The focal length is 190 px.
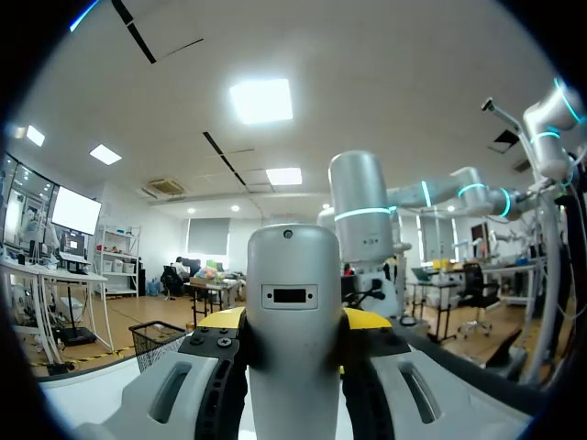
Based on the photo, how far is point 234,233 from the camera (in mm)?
5481

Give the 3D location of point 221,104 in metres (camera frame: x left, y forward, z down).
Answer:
(0.850, 1.718, -1.366)

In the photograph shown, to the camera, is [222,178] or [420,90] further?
[222,178]

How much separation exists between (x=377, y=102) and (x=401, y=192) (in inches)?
65.48

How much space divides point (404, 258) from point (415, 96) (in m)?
1.923

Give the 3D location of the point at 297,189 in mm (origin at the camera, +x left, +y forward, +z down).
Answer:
(12, 4118, -811)

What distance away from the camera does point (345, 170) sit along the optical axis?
0.306 m

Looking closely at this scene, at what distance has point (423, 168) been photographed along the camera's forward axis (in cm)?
292.4

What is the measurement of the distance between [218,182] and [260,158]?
1.299m

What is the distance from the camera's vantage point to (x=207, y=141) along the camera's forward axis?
7.660ft

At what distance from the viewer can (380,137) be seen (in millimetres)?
2314

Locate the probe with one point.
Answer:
(293, 321)

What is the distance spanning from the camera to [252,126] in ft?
7.134

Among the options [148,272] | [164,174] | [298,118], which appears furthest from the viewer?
[148,272]

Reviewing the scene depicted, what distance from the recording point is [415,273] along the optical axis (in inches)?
88.97

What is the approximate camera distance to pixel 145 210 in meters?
4.126

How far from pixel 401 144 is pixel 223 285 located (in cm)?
309.3
